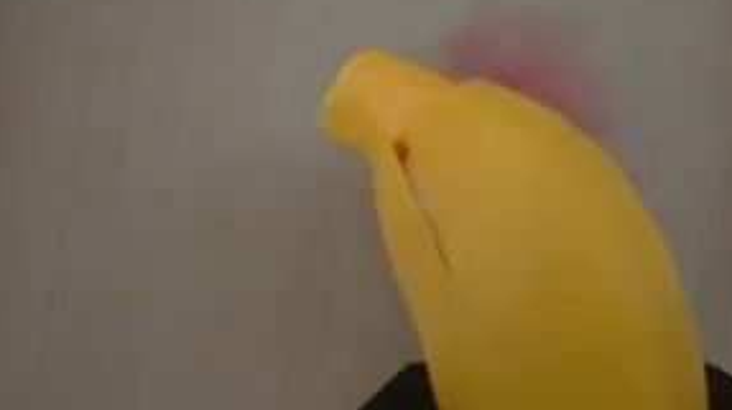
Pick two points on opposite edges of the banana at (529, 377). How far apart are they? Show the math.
Actual span ≈ 2.7 cm
Edge pixels: (438, 394), (696, 348)
Apparent span = √((696 - 438)² + (394 - 348)²) = 262 px
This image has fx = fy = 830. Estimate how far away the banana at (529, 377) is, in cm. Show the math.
Distance = focal length · actual span / apparent span = 830 · 2.7 / 262 = 8.6 cm
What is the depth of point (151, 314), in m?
0.142
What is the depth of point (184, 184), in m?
0.143
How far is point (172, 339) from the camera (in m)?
0.143
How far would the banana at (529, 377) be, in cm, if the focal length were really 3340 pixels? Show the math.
Distance = focal length · actual span / apparent span = 3340 · 2.7 / 262 = 34.4 cm
